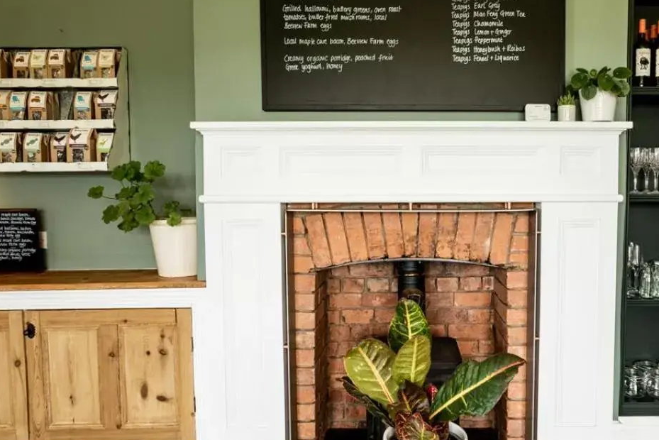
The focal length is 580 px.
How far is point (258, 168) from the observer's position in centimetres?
244

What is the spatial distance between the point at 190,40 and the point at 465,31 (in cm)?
143

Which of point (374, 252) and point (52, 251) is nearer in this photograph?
point (374, 252)

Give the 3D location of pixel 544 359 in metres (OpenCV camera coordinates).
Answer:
(0.90, 0.59, 2.35)

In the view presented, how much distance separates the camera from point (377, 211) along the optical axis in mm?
2434

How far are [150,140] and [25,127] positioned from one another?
1.86ft

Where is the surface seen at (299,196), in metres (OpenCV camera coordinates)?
(-0.11, -0.10, 2.42)

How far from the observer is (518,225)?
239 centimetres

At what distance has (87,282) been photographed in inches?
106

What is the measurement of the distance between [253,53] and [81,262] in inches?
58.0

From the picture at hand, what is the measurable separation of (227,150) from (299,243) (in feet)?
1.58

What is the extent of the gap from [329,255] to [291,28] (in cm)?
96

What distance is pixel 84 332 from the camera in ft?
8.82

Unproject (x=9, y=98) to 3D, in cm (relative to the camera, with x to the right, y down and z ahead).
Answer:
(-152, -59, 306)

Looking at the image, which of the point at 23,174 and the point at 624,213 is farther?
the point at 23,174

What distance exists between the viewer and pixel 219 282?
8.27 feet

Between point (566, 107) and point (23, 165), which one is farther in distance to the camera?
point (23, 165)

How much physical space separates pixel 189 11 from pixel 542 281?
215cm

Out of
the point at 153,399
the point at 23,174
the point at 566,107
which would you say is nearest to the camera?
the point at 566,107

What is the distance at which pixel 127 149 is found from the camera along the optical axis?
121 inches

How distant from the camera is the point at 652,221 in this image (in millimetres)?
2732

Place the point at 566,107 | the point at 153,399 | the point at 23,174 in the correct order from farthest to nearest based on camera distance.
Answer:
the point at 23,174 → the point at 153,399 → the point at 566,107

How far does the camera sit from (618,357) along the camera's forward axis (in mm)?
2387
